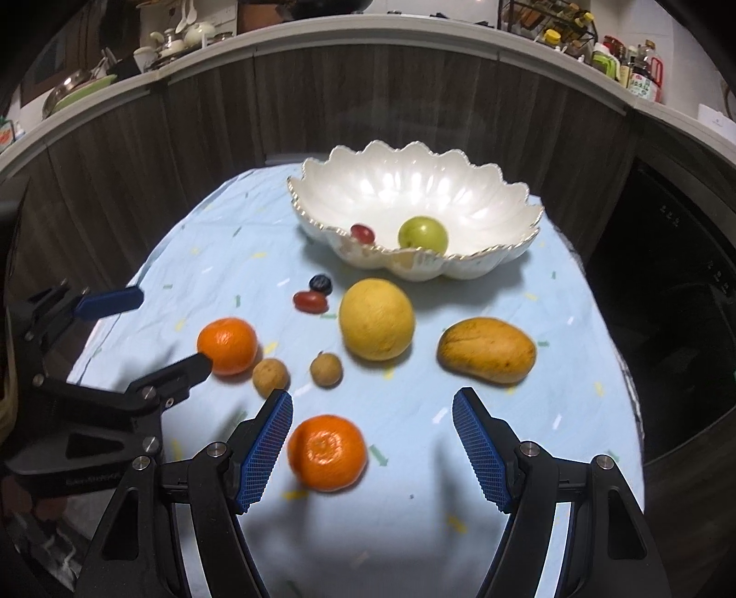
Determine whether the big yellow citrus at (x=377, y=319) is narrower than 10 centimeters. Yes.
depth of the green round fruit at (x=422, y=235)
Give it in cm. 24.5 centimeters.
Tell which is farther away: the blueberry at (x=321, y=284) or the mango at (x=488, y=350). The blueberry.
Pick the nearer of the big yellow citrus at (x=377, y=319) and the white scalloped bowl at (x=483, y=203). The big yellow citrus.
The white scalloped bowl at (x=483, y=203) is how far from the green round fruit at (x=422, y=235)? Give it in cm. 16.0 centimeters.
